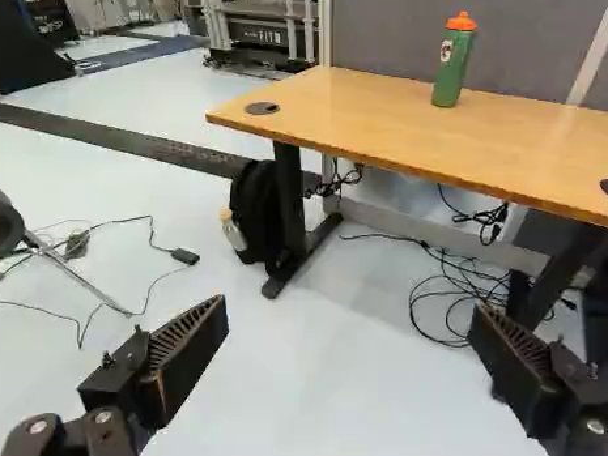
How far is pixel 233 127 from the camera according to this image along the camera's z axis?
80.1cm

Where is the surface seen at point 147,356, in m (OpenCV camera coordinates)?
(-0.062, 0.052, 0.133)

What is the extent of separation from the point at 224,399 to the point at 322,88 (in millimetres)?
999

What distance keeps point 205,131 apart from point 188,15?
6.719ft

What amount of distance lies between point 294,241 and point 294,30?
2523 millimetres

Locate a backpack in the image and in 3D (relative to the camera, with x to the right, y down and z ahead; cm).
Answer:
(262, 214), at (-15.4, -5.0, 122.4)

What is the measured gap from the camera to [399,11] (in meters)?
0.987

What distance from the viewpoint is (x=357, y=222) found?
1546 mm

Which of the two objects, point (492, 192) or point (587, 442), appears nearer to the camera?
point (587, 442)

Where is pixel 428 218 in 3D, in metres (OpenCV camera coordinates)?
(0.560, -0.043, 1.342)

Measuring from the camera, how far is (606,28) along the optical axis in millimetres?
726

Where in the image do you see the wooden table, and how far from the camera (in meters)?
(374, 120), 0.782 meters

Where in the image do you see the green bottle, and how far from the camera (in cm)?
(453, 60), 76.5 cm

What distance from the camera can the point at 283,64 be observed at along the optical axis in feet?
11.064

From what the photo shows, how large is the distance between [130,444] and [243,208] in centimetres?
112.2

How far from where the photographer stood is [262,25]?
3.133 m

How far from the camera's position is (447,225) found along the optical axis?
128.8cm

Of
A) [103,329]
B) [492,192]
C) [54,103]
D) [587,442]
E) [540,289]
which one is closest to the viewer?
[587,442]

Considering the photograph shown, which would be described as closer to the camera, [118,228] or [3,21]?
[118,228]

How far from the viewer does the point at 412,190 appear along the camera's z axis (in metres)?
1.358
